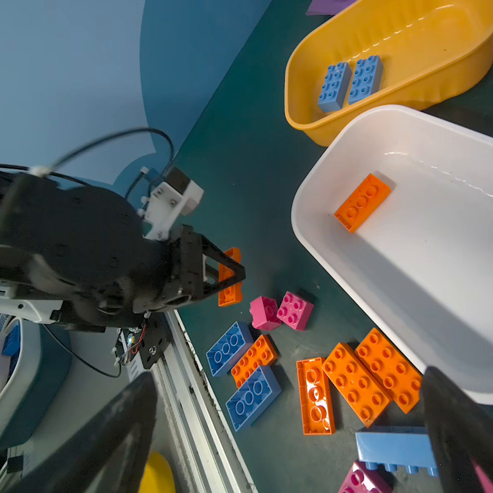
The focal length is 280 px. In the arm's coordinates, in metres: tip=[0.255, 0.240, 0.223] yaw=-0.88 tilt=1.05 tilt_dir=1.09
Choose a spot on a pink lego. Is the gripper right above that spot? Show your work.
Pink lego: at (360, 476)
Going straight down, the gripper lands at: (406, 377)
Gap right in the image ≈ -0.049 m
Gap up in the image ≈ -0.070 m
Image right, in the arm's axes = (cos(yaw), sin(yaw)) = (cos(-0.88), sin(-0.88)) = (0.637, -0.771)
Image up, in the arm's axes = (-sin(yaw), cos(yaw)) = (0.771, 0.637)
Move = gap right × image right + gap up × image up = -0.049 × (0.637, -0.771) + (-0.070) × (0.771, 0.637) = (-0.085, -0.007) m
New position = tip + move = (0.255, 0.240) + (-0.085, -0.007) = (0.170, 0.233) m
Length of the move = √((-0.085)² + (-0.007)²) = 0.085 m
Lined up (within 0.02 m)? 0.085 ≥ 0.02, so no
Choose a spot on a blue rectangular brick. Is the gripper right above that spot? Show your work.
Blue rectangular brick: at (254, 396)
Going straight down, the gripper lands at: (406, 377)
Gap right in the image ≈ -0.167 m
Gap up in the image ≈ -0.017 m
Image right, in the arm's axes = (cos(yaw), sin(yaw)) = (cos(-0.88), sin(-0.88)) = (0.637, -0.771)
Image up, in the arm's axes = (-sin(yaw), cos(yaw)) = (0.771, 0.637)
Move = gap right × image right + gap up × image up = -0.167 × (0.637, -0.771) + (-0.017) × (0.771, 0.637) = (-0.119, 0.118) m
New position = tip + move = (0.255, 0.240) + (-0.119, 0.118) = (0.136, 0.358) m
Length of the move = √((-0.119)² + 0.118²) = 0.168 m
Lined up (within 0.02 m)? 0.168 ≥ 0.02, so no
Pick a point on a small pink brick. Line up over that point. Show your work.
Small pink brick: at (295, 310)
Going straight down, the gripper lands at: (406, 377)
Gap right in the image ≈ -0.110 m
Gap up in the image ≈ 0.066 m
Image right, in the arm's axes = (cos(yaw), sin(yaw)) = (cos(-0.88), sin(-0.88)) = (0.637, -0.771)
Image up, in the arm's axes = (-sin(yaw), cos(yaw)) = (0.771, 0.637)
Move = gap right × image right + gap up × image up = -0.110 × (0.637, -0.771) + 0.066 × (0.771, 0.637) = (-0.019, 0.127) m
New position = tip + move = (0.255, 0.240) + (-0.019, 0.127) = (0.236, 0.367) m
Length of the move = √((-0.019)² + 0.127²) = 0.128 m
Lined up to begin with (within 0.02 m)? 0.128 ≥ 0.02, so no
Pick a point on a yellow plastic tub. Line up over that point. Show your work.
Yellow plastic tub: at (432, 40)
Going straight down, the gripper lands at: (406, 377)
Gap right in the image ≈ 0.102 m
Gap up in the image ≈ 0.359 m
Image right, in the arm's axes = (cos(yaw), sin(yaw)) = (cos(-0.88), sin(-0.88)) = (0.637, -0.771)
Image up, in the arm's axes = (-sin(yaw), cos(yaw)) = (0.771, 0.637)
Move = gap right × image right + gap up × image up = 0.102 × (0.637, -0.771) + 0.359 × (0.771, 0.637) = (0.342, 0.150) m
New position = tip + move = (0.255, 0.240) + (0.342, 0.150) = (0.597, 0.390) m
Length of the move = √(0.342² + 0.150²) = 0.373 m
Lined up to begin with (within 0.02 m)? 0.373 ≥ 0.02, so no
